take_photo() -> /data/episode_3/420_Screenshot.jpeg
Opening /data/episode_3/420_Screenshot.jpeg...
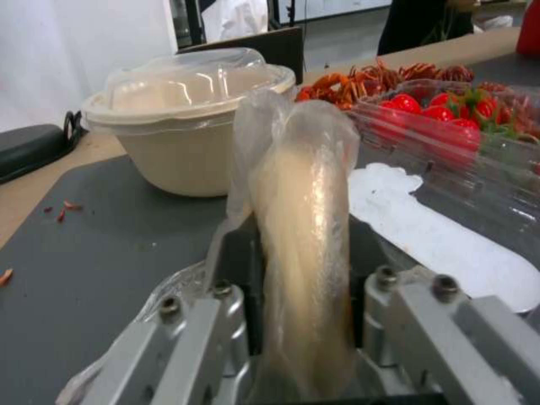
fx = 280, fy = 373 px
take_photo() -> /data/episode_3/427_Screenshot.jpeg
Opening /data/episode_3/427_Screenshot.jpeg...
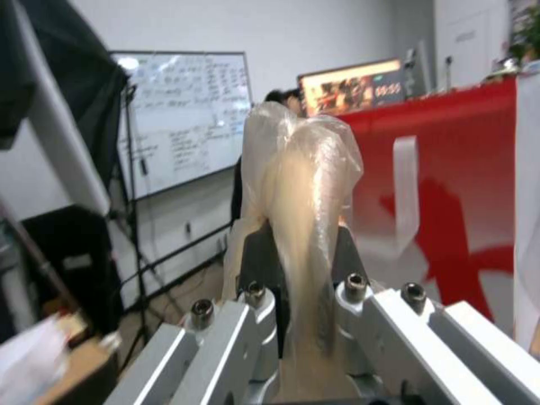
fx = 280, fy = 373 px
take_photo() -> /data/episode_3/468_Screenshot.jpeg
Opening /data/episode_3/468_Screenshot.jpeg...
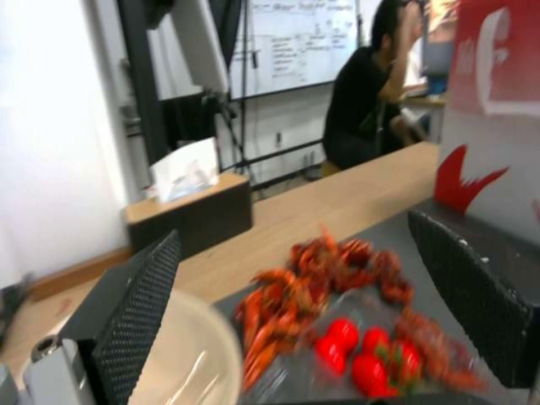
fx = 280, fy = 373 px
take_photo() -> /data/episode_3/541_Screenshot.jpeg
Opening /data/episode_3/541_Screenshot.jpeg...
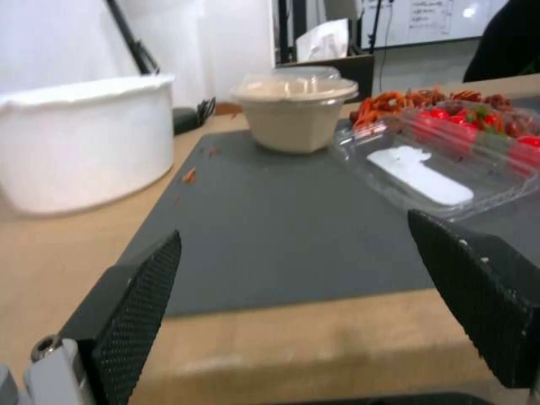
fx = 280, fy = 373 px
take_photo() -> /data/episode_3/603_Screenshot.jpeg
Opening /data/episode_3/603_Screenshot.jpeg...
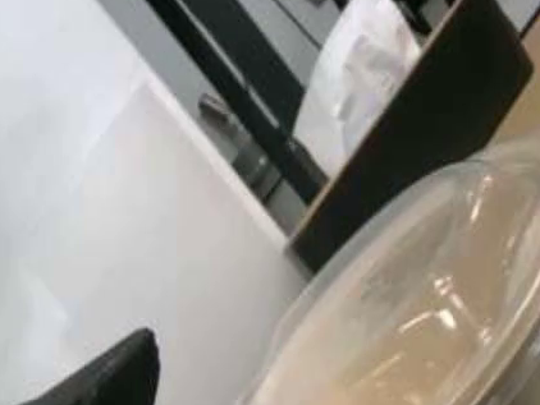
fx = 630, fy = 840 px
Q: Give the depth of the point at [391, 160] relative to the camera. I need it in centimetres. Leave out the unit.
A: 54.0
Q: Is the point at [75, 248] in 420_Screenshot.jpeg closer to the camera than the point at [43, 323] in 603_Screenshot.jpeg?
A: yes
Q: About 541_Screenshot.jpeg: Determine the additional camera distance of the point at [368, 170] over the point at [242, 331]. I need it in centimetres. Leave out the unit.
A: 14.0
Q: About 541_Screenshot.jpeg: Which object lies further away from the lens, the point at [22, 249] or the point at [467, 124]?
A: point at [467, 124]
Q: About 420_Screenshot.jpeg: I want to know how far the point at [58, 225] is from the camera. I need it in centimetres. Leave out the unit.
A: 22.8
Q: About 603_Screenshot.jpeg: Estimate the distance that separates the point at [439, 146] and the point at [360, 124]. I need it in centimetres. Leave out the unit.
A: 8.1
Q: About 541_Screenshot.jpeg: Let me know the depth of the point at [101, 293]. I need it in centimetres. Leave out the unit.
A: 8.2
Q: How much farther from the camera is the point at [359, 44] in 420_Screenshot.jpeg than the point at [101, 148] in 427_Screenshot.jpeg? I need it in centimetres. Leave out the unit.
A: 173.9
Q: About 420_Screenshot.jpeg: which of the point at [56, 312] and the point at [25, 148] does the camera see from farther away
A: point at [25, 148]
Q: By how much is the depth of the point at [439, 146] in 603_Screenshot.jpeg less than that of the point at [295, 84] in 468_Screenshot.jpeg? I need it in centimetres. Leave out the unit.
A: 209.0
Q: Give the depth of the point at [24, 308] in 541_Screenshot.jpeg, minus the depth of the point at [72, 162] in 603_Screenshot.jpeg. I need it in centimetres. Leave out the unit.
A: -43.7
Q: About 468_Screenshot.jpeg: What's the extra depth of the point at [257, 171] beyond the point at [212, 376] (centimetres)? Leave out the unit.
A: 263.0
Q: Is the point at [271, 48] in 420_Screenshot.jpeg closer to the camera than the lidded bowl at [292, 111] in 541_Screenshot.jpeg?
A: no
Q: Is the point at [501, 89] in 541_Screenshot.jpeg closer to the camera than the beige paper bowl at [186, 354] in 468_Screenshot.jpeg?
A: no
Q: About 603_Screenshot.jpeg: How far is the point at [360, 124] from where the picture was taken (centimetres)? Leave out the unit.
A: 59.0
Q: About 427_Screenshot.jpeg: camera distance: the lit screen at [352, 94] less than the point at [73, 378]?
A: no
